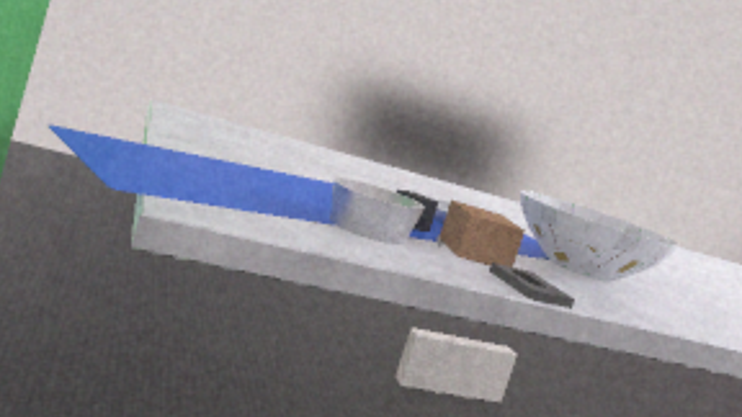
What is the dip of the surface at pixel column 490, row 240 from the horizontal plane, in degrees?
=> about 90°
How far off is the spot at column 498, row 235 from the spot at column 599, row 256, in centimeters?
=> about 16 cm
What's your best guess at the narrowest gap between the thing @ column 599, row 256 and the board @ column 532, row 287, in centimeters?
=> about 11 cm
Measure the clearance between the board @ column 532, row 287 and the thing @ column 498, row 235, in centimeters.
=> about 2 cm
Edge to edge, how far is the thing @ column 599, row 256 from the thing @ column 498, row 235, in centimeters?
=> about 6 cm
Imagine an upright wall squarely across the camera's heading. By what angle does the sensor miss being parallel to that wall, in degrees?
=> about 9°
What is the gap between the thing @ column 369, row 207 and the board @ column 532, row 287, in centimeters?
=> about 9 cm
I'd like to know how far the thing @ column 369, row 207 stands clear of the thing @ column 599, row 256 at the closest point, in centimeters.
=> about 18 cm
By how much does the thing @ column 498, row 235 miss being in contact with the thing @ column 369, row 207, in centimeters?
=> about 5 cm
